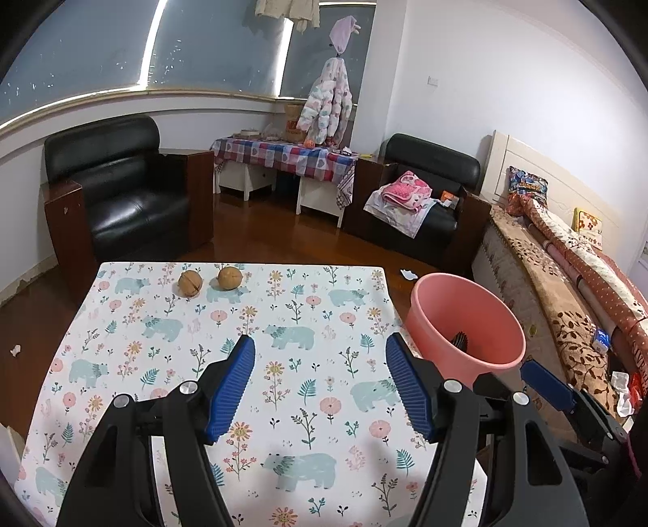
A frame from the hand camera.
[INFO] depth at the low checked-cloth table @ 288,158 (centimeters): 167
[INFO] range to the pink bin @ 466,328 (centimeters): 44
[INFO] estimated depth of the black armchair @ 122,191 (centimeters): 99
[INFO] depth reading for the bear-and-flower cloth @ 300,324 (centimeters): 33
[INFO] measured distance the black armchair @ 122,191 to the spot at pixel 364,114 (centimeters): 193
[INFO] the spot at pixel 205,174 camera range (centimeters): 110
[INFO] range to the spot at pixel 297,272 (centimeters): 41
